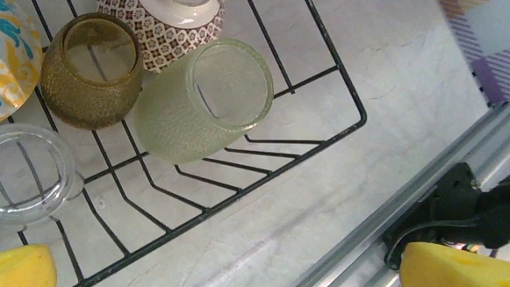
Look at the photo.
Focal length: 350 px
Would a left-to-right scan of this photo reach the pale-green textured cup at (212,96) before the amber cup at (91,77)?
No
Which half of the picture (left or right) would you mask so that the amber cup at (91,77) stays visible?
Right
